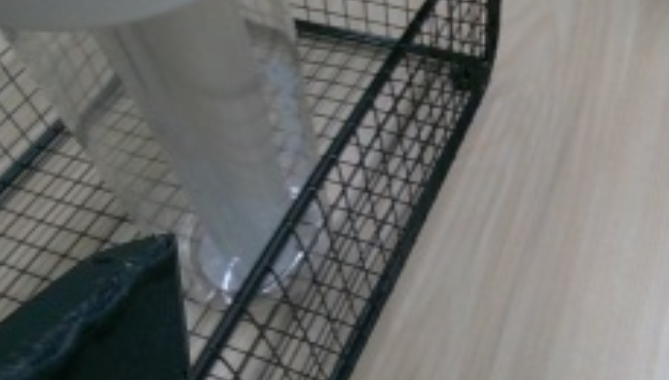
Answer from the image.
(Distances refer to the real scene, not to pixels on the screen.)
Say how far the spot at pixel [369, 211] is from the spot at pixel [208, 97]. -> About 13.8 centimeters, straight-line.
Say how far the spot at pixel [83, 209] is from the spot at pixel [191, 258]. -> About 12.1 centimeters, straight-line.
Say how far the spot at pixel [223, 77] is from the spot at pixel [556, 279]. -> About 16.7 centimeters, straight-line.
Which object lies further away from the lens, the spot at pixel [223, 77] or the spot at pixel [83, 209]? -> That's the spot at pixel [83, 209].
Find the depth of the spot at pixel [208, 97]. -> 17.7 centimeters from the camera.
